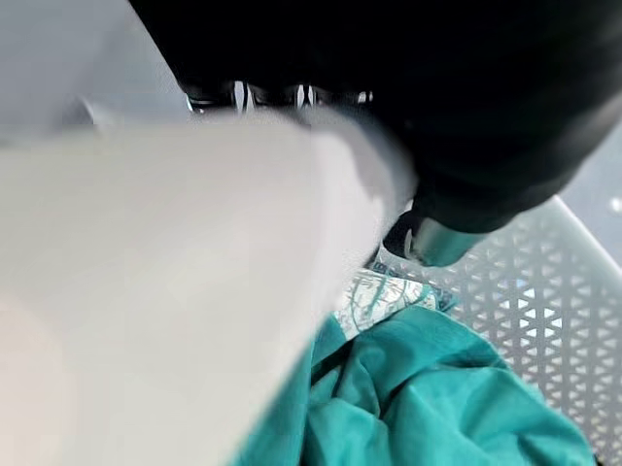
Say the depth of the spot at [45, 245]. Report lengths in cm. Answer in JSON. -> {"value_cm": 4.3}
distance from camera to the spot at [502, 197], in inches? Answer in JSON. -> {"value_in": 2.3}
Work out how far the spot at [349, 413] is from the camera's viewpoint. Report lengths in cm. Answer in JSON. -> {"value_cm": 12.7}
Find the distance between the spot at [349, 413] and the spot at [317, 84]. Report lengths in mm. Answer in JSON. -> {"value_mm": 121}
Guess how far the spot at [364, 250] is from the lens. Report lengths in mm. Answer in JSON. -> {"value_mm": 77}
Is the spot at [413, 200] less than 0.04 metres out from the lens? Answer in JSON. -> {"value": false}
